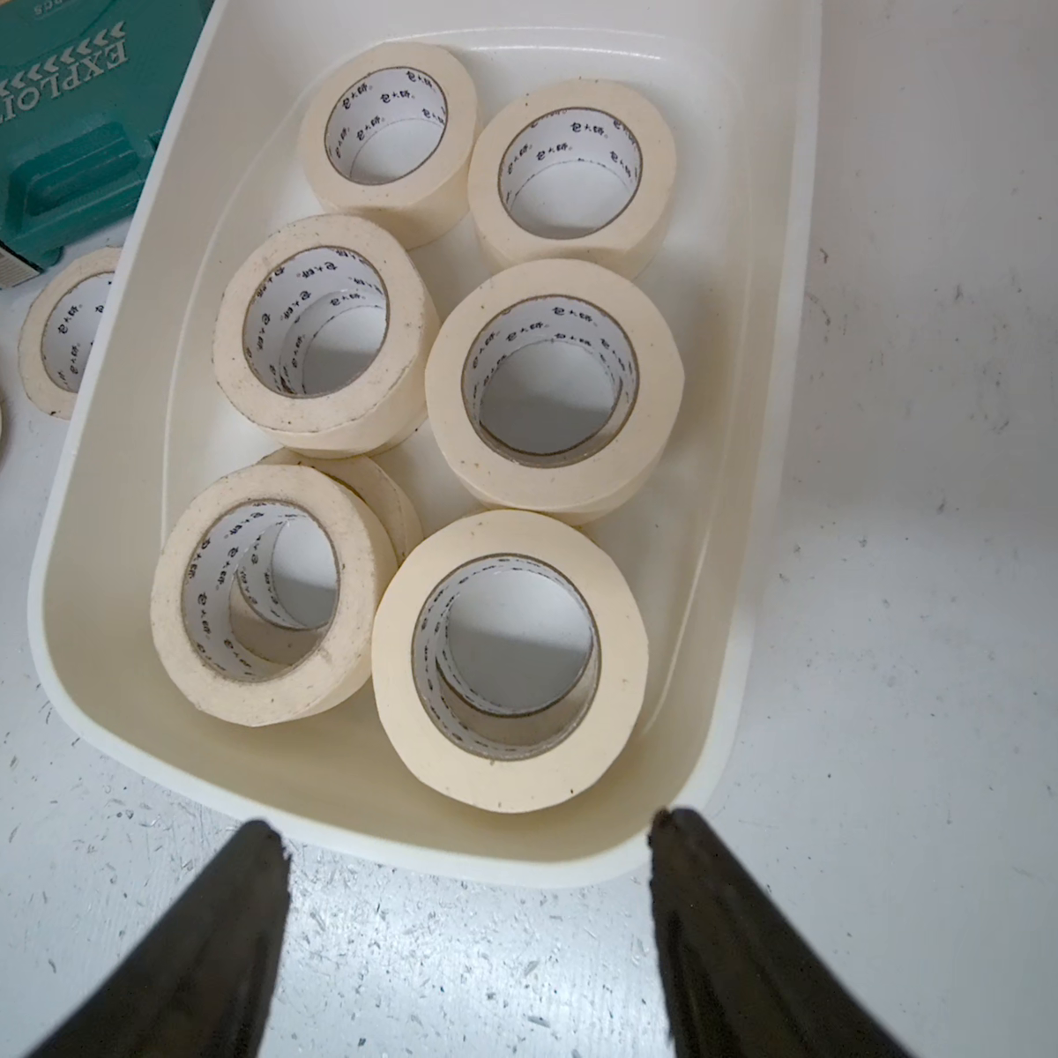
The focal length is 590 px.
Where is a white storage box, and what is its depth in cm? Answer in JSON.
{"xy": [723, 63], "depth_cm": 35.3}
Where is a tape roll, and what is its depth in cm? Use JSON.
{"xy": [388, 126], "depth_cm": 41.0}
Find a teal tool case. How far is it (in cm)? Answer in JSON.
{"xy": [41, 85], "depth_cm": 41.6}
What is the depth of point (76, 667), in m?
0.284
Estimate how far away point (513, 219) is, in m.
0.340
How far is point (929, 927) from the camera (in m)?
0.264
